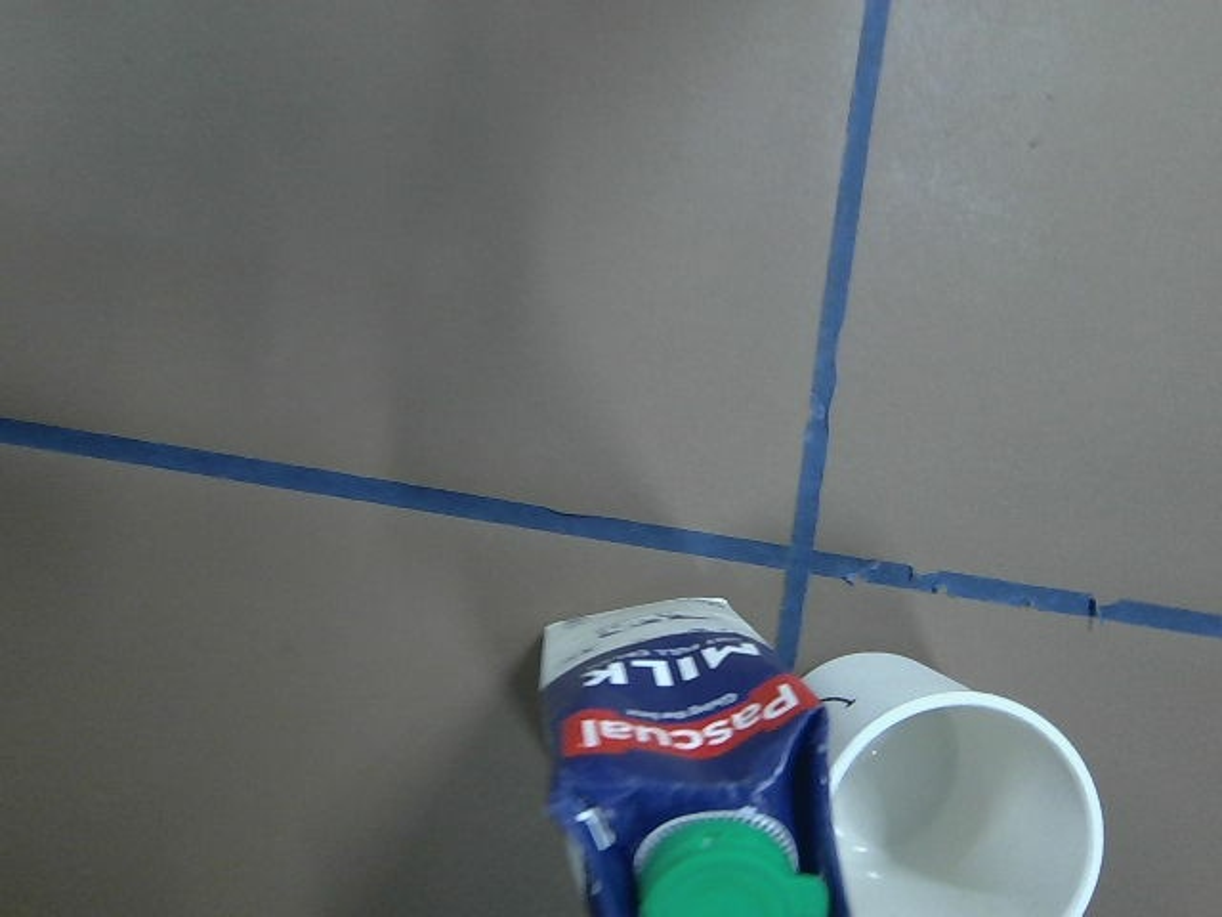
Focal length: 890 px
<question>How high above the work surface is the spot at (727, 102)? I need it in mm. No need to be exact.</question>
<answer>0</answer>
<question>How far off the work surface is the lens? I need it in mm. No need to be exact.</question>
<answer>356</answer>
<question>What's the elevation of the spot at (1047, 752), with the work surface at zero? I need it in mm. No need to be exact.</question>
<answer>82</answer>
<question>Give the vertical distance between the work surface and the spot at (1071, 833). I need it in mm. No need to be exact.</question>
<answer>81</answer>
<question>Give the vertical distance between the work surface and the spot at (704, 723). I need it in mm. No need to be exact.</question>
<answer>143</answer>
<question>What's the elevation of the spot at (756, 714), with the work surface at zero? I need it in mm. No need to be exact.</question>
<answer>144</answer>
